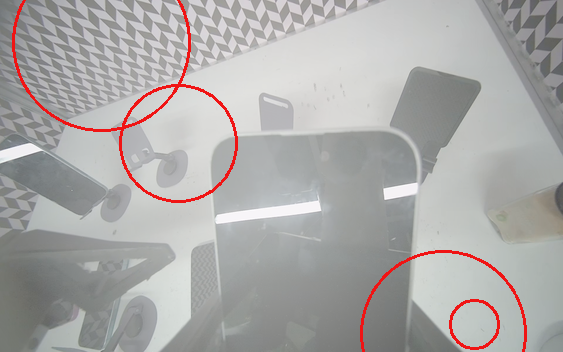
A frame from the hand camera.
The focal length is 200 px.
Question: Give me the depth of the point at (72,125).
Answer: 0.577 metres

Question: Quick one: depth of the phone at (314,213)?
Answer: 0.065 metres

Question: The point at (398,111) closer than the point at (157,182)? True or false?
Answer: true

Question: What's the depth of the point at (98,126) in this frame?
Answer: 0.545 metres

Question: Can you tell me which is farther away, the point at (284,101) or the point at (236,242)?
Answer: the point at (284,101)

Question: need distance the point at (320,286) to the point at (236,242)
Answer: 0.033 metres

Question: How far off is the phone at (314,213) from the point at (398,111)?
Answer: 0.226 metres

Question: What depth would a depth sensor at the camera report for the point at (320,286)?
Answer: 0.068 metres

